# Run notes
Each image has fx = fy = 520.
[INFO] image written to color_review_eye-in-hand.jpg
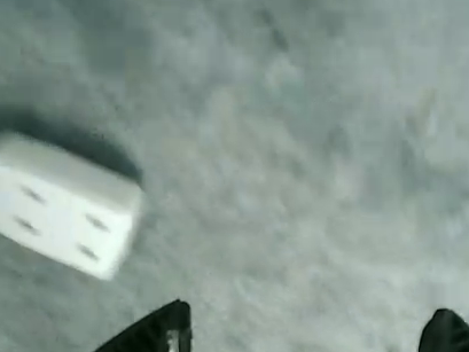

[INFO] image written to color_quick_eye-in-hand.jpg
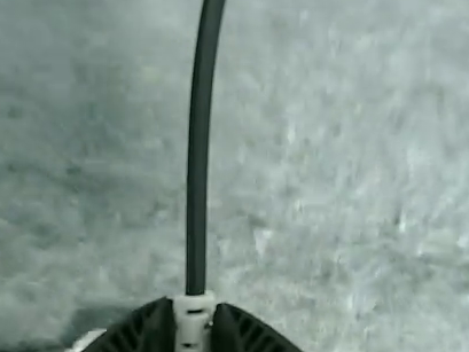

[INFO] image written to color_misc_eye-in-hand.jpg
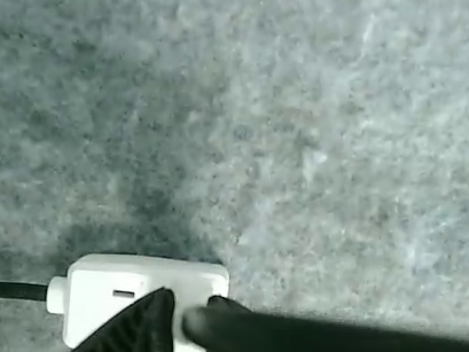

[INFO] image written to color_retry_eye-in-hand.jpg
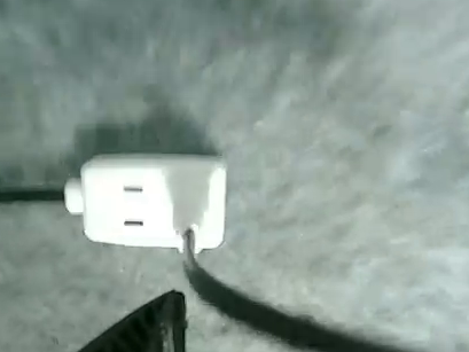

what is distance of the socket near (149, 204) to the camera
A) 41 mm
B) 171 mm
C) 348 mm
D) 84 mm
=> B)
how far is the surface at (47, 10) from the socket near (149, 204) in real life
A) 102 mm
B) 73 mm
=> B)
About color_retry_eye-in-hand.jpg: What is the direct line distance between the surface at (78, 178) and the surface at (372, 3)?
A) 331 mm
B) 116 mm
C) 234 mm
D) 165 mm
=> B)
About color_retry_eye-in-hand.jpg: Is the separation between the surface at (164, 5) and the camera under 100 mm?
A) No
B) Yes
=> A)
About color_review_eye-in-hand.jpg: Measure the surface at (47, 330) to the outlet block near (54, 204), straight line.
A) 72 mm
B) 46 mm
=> A)
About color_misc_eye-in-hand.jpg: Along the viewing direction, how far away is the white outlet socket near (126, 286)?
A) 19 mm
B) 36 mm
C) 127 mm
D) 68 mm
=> C)
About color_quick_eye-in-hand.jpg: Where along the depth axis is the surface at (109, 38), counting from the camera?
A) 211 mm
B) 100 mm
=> A)
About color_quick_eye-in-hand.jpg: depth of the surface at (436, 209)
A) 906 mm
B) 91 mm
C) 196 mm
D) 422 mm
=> C)
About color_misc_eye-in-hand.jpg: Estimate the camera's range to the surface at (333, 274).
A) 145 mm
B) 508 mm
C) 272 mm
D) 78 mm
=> A)
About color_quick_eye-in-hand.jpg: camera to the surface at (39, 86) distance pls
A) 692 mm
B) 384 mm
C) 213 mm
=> C)
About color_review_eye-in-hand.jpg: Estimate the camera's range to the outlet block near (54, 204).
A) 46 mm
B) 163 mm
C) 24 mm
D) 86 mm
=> B)
